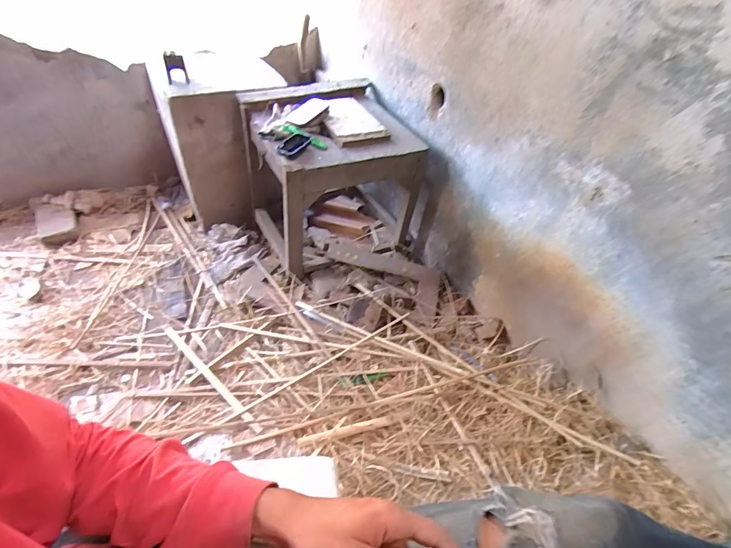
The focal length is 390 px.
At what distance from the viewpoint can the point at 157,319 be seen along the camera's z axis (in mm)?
1094

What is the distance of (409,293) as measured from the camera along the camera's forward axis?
4.060 feet

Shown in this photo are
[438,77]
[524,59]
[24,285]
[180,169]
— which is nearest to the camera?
[524,59]

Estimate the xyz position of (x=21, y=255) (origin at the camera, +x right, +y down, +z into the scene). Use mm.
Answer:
(-1135, -61, 1272)

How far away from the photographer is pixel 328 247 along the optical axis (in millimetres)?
1343

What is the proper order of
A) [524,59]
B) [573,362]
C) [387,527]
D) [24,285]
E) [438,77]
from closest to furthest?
[387,527] < [524,59] < [573,362] < [438,77] < [24,285]

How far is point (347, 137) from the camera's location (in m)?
1.075

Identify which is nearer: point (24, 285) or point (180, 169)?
point (24, 285)

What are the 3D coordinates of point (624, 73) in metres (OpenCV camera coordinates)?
(0.452, -0.350, 0.675)

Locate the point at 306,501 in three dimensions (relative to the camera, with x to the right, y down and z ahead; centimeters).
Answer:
(-5.3, 20.4, 34.5)

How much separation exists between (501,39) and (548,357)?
770 millimetres

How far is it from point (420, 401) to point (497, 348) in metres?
0.317

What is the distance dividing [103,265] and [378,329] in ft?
3.001

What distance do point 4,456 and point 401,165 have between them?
94.5 cm

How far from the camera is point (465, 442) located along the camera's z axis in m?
0.907

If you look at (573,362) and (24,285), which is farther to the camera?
(24,285)

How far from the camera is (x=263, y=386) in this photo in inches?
37.90

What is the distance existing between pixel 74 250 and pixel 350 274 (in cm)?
93.2

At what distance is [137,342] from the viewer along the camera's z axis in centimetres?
103.0

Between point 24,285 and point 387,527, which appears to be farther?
point 24,285

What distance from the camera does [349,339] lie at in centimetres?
109.0

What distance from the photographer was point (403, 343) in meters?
1.105

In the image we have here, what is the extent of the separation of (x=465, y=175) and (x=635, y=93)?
0.455m
